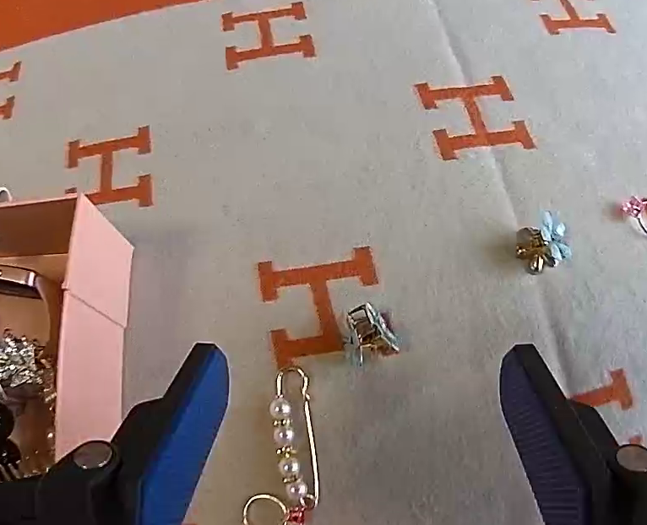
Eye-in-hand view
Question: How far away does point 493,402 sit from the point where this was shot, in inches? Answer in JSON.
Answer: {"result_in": 7.1}

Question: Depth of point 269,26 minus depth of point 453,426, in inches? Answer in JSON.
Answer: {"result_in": 2.9}

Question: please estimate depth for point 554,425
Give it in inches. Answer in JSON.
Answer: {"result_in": 3.4}

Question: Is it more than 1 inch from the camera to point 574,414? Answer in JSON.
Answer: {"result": true}

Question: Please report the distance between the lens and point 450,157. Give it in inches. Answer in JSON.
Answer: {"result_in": 8.6}

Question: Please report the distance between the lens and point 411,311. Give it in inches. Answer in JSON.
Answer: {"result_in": 7.7}

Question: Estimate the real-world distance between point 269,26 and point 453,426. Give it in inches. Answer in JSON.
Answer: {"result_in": 8.3}

